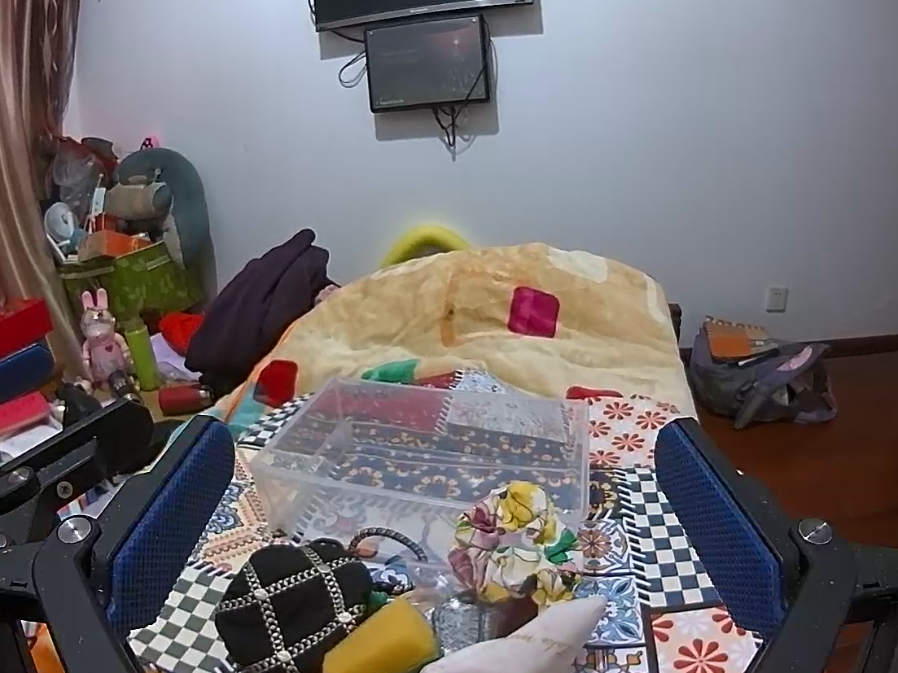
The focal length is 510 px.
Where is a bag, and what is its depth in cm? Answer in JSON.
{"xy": [788, 385], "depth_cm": 121.4}
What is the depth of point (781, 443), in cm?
116.5
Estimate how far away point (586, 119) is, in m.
1.50
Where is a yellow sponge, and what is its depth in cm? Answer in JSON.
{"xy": [395, 642], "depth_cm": 21.5}
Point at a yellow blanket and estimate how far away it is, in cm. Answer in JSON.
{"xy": [548, 319], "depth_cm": 84.7}
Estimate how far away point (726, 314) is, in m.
1.61
